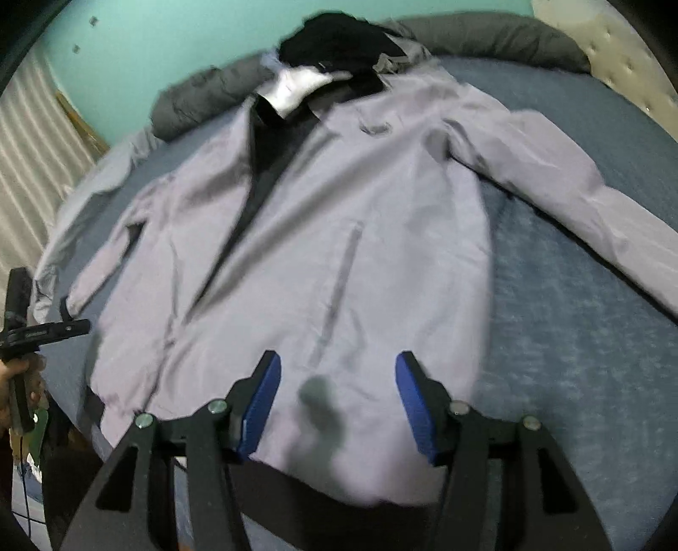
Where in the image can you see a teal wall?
(169, 51)

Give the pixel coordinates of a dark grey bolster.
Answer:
[487,38]

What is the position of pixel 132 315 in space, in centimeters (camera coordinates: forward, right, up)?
(27.1, -27.7, -3.2)

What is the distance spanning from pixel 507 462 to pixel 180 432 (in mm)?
105

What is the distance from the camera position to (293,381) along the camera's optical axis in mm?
166

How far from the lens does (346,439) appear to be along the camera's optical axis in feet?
0.442

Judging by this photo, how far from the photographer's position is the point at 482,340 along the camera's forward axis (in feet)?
0.466

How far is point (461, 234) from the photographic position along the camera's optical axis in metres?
0.200

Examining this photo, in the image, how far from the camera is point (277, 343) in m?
0.189

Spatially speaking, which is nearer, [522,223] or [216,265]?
[522,223]

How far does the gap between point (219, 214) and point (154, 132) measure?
38.89 inches

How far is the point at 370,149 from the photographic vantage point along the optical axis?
27.8cm

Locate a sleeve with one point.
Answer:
[571,190]

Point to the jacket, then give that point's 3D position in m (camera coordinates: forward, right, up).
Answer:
[339,211], at (0.246, 0.001, 0.078)

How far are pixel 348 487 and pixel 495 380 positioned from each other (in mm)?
111

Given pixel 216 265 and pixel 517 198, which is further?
pixel 216 265

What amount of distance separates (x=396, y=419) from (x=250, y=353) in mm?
118

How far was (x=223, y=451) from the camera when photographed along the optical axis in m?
0.061

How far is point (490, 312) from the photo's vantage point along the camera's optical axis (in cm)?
16.6

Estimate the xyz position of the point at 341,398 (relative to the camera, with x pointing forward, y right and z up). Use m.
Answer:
(0.151, 0.002, -0.066)

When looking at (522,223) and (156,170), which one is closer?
(522,223)
